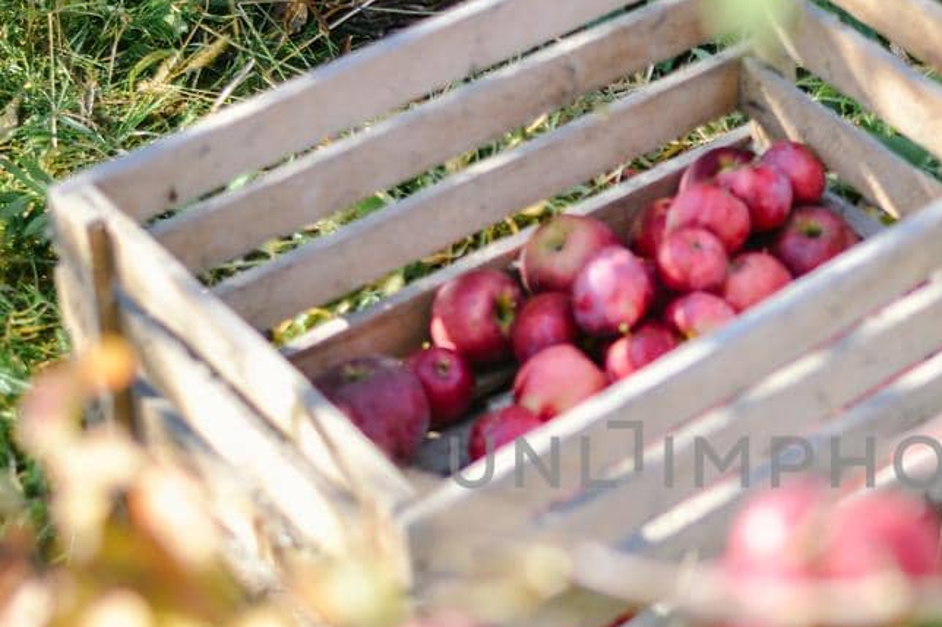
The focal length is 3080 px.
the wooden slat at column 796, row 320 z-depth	1.93 m
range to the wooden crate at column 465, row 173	2.20 m
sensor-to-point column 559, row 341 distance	2.18 m
